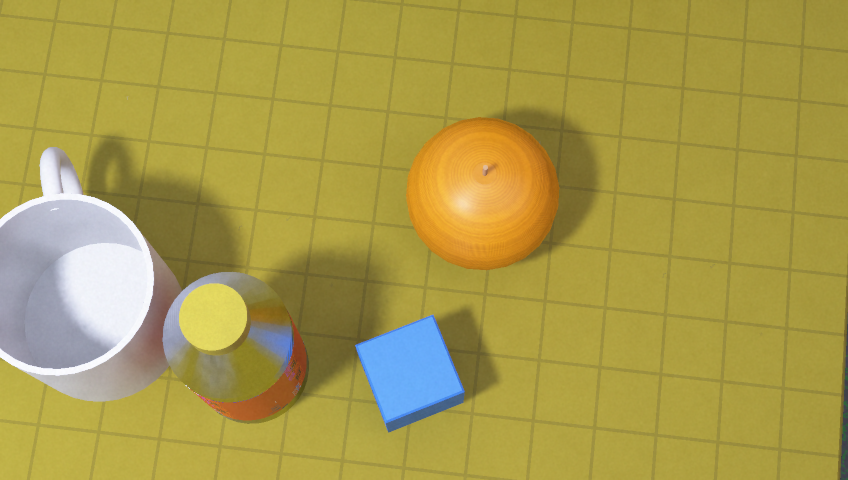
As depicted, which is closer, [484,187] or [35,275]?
[484,187]

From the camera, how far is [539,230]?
722mm

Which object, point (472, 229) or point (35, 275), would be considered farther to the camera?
point (35, 275)

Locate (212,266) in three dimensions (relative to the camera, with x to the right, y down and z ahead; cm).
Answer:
(-11.5, 1.4, 77.2)

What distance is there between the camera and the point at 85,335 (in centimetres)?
76.0

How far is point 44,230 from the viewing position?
0.724m

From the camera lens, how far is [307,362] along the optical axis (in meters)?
0.751

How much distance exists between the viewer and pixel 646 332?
762mm

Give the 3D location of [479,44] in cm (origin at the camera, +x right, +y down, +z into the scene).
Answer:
(3.1, -11.0, 80.3)

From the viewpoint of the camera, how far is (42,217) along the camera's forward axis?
0.707 meters

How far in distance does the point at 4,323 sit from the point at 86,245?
0.070 m

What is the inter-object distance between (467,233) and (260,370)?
129 mm

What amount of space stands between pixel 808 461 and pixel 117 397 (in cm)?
36.4

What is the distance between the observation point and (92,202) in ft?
2.256

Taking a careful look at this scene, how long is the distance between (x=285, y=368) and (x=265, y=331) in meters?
0.032

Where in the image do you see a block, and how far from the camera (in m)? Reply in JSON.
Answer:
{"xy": [410, 373], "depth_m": 0.714}

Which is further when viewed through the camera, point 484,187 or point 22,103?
point 22,103

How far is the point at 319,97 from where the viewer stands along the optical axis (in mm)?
796
